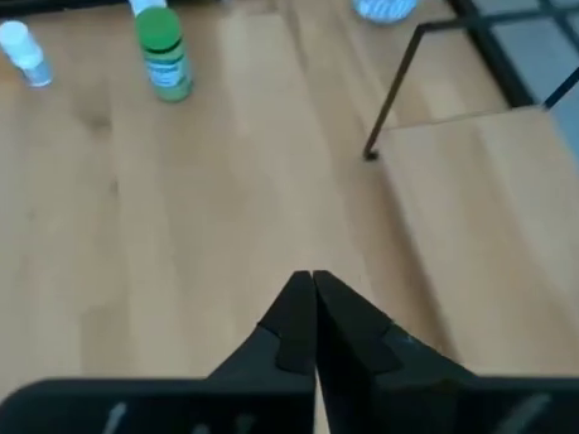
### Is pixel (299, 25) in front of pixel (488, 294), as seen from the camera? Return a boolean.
False

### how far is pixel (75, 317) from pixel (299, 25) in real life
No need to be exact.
448 mm

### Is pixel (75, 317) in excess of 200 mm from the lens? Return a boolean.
True

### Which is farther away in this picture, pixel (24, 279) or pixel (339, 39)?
Pixel (339, 39)

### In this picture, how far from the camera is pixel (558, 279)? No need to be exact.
364 mm

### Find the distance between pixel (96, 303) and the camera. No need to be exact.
364 mm

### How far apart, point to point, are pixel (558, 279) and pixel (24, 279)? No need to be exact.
483 mm

